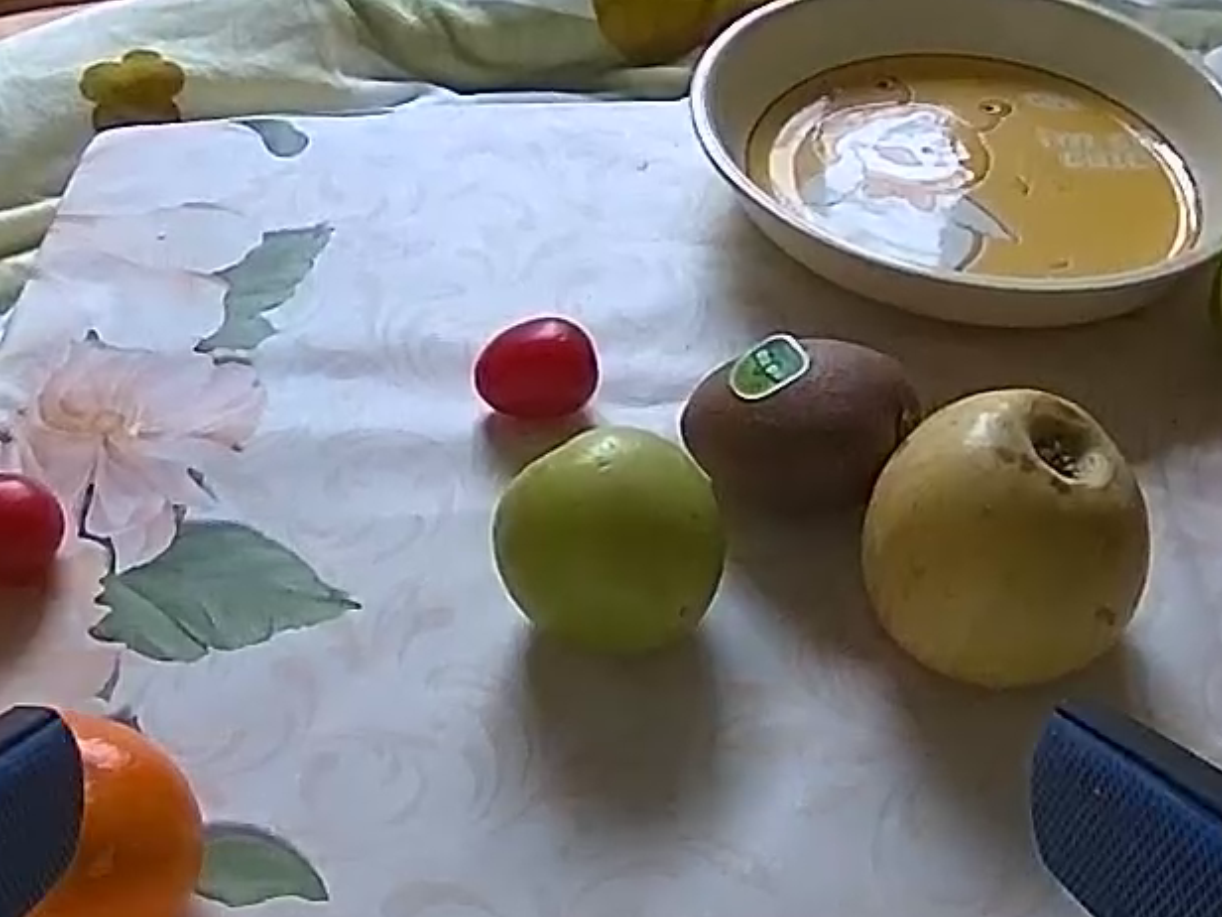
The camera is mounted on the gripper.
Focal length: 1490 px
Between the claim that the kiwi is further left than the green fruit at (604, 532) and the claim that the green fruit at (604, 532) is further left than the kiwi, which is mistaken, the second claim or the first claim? the first claim
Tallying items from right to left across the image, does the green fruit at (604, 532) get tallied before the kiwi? no
